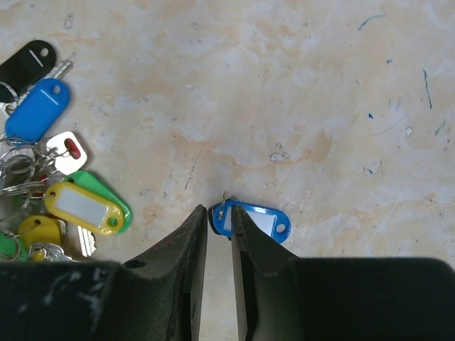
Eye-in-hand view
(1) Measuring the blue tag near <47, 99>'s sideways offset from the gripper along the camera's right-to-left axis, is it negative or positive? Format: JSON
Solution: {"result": "positive"}
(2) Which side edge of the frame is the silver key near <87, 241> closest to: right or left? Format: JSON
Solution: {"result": "left"}
